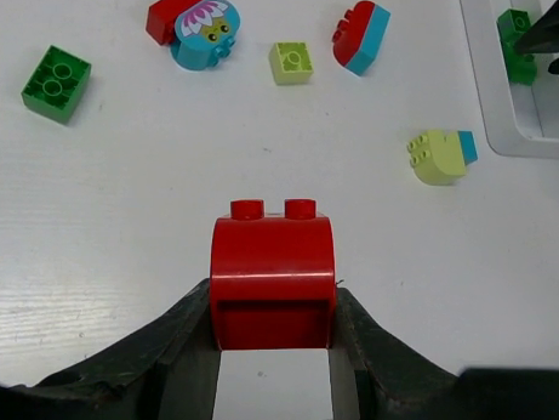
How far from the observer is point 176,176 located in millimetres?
399

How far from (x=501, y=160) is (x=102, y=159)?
42.1 cm

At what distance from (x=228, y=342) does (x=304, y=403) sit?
0.283 meters

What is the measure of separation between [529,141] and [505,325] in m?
0.199

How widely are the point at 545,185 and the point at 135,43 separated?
46.9cm

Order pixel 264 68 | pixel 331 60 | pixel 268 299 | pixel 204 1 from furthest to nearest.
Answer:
1. pixel 331 60
2. pixel 264 68
3. pixel 204 1
4. pixel 268 299

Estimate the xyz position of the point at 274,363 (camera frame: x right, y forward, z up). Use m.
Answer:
(-0.004, 0.384, -0.126)

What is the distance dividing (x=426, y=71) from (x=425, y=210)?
0.163 meters

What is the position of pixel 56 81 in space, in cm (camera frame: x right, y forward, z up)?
(-16.5, 36.1, 9.4)

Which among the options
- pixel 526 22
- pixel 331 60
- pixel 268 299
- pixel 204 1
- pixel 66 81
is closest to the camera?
pixel 268 299

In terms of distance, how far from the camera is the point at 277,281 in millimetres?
121

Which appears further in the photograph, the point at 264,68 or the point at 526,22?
the point at 526,22

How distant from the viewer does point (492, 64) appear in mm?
531

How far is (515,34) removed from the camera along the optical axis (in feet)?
1.874

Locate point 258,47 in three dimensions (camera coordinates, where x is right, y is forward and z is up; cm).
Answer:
(-1.9, 46.2, 15.3)

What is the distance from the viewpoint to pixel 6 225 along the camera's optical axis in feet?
1.134

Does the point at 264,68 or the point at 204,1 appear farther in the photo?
the point at 264,68

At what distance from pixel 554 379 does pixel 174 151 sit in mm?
392

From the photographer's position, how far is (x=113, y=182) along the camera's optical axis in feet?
1.247

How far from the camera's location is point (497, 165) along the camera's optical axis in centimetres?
53.1

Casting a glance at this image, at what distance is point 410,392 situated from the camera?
65mm

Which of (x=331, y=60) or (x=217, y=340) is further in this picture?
(x=331, y=60)

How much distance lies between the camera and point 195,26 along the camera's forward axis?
1.331 feet
